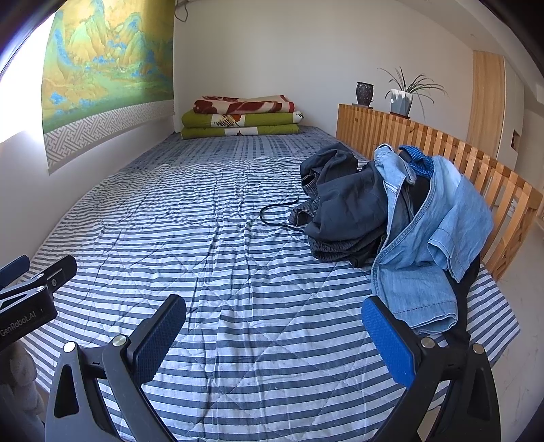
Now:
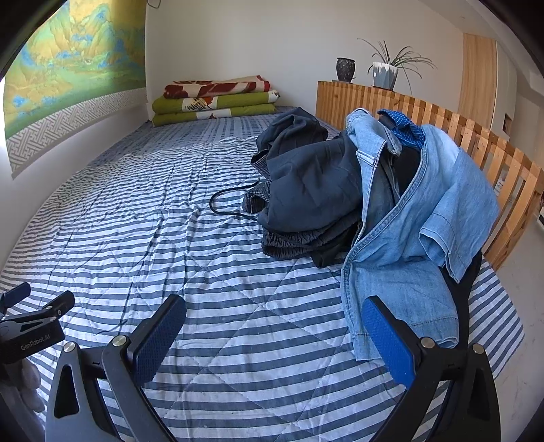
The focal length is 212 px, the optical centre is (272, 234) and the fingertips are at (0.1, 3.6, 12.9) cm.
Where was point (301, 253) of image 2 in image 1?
[341, 257]
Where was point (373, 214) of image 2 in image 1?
[394, 228]
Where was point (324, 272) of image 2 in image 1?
[357, 272]
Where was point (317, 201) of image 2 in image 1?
[356, 218]
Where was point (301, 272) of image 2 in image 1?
[340, 271]
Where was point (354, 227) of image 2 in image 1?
[379, 238]
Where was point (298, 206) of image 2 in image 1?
[342, 222]
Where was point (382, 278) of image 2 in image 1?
[401, 276]
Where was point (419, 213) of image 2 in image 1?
[427, 228]
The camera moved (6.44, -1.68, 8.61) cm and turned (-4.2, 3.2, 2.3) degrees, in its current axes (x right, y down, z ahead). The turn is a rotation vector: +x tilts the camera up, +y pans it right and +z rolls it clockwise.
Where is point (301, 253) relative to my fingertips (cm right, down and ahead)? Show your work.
Match in image 1: (341, 257)
Lens distortion: too large to triangulate
Depth by eye ≈ 29.2 cm
Right of the camera = (x - centre x) × depth / focal length = (301 - 272) × 29.2 / 212 = 4.0 cm
Down from the camera = (y - centre y) × depth / focal length = (253 - 234) × 29.2 / 212 = 2.6 cm
From the fingertips = (right, down, depth) - fingertips = (4.0, 2.6, 29.2) - (0.1, 3.6, 12.9) = (3.9, -1.0, 16.3) cm
Between the fingers? no
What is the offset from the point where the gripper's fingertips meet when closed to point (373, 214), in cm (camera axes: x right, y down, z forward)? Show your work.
Match in image 1: (394, 228)
Lens distortion: too large to triangulate
Depth by eye ≈ 24.5 cm
Right of the camera ≈ 12.8 cm
Down from the camera ≈ -2.6 cm
From the fingertips = (right, down, depth) - fingertips = (12.8, -2.6, 24.5) - (0.1, 3.6, 12.9) = (12.7, -6.2, 11.6) cm
Between the fingers? no
